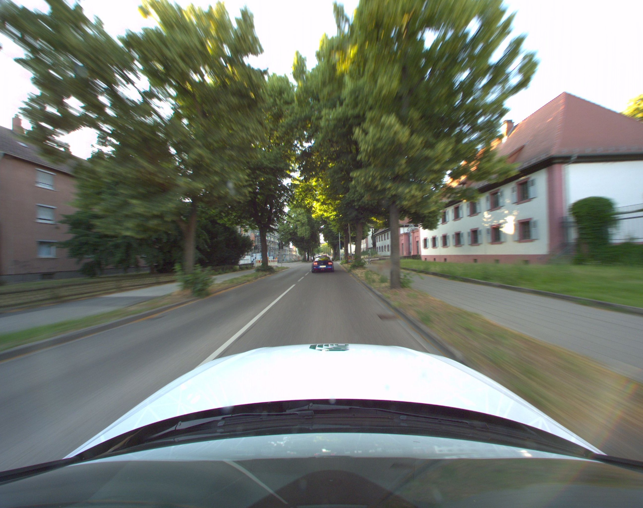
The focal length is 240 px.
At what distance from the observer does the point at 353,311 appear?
6.62 meters

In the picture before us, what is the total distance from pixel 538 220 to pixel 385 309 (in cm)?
1727

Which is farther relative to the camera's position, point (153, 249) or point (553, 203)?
point (153, 249)

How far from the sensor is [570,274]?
8.93 metres

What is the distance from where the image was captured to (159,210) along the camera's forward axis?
803 cm

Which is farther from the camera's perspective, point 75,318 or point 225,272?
point 225,272

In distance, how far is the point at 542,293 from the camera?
672 cm

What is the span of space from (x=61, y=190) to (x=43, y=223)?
10.8 ft

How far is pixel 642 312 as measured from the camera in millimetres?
4562

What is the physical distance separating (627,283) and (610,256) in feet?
24.4

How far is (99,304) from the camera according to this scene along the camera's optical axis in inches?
335

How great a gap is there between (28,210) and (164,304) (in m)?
20.3

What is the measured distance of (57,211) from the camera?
65.8 ft

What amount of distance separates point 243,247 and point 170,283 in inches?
588

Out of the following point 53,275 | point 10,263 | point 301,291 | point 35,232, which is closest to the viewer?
point 301,291

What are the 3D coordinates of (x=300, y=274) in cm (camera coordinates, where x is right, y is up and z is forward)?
(-211, -182, 2009)

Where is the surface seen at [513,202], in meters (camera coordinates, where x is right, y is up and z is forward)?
(14.94, 3.97, 19.18)

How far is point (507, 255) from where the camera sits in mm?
20041

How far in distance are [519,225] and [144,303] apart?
24.1 m

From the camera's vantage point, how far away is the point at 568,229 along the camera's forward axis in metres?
15.5

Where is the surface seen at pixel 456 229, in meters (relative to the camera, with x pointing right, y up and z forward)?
(15.05, 2.68, 27.84)

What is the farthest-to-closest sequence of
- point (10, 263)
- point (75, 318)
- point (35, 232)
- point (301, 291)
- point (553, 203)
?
point (35, 232)
point (10, 263)
point (553, 203)
point (301, 291)
point (75, 318)

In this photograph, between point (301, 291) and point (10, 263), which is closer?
point (301, 291)
